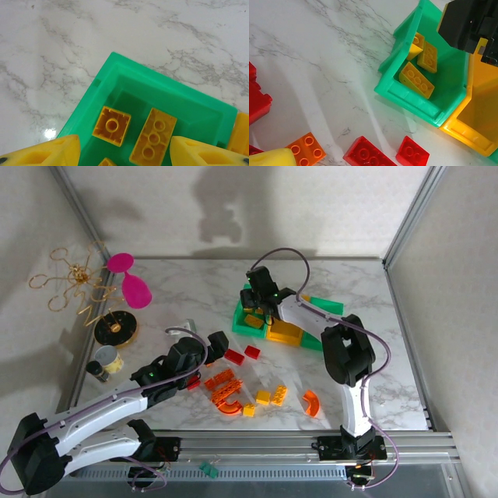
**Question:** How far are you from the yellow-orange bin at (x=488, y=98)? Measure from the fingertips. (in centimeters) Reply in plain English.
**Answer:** The gap is 38.0 centimeters.

